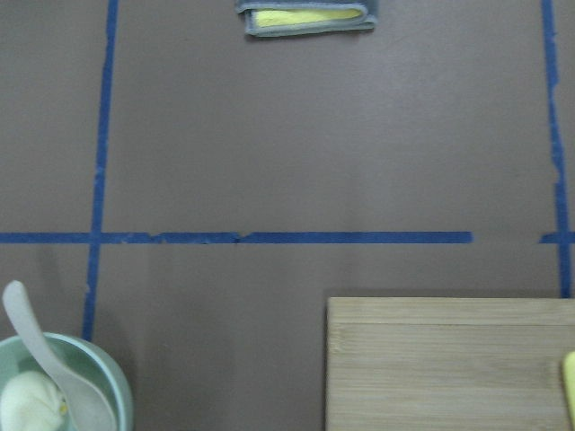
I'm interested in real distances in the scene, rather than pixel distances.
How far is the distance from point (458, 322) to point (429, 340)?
1.09 inches

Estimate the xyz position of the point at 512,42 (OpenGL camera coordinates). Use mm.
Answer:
(202, 155, -373)

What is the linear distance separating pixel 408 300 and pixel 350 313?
0.05 meters

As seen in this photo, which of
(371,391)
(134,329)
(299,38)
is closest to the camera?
(371,391)

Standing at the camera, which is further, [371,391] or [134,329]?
[134,329]

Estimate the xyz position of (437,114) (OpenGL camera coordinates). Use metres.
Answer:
(0.133, 0.089, -0.369)

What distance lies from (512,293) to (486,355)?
58 millimetres

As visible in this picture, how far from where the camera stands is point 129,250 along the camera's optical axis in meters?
0.37

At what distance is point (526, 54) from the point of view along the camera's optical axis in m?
0.37

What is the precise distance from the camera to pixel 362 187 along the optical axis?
36.5 cm

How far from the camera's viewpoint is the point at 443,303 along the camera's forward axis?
0.33 m

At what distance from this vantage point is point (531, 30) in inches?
14.69

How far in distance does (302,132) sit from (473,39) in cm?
17.7

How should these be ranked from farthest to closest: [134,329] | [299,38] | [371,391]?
[299,38]
[134,329]
[371,391]

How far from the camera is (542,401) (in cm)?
31.6

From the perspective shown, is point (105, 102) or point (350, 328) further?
point (105, 102)

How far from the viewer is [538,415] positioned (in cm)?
31.5

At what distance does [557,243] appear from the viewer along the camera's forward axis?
34.7 cm

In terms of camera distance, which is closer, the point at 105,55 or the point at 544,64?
the point at 544,64

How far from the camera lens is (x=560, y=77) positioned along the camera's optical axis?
365 mm

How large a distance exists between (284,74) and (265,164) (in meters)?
0.09

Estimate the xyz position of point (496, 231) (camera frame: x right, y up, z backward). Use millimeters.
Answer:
(176, -15, -352)

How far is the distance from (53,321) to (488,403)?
0.37m
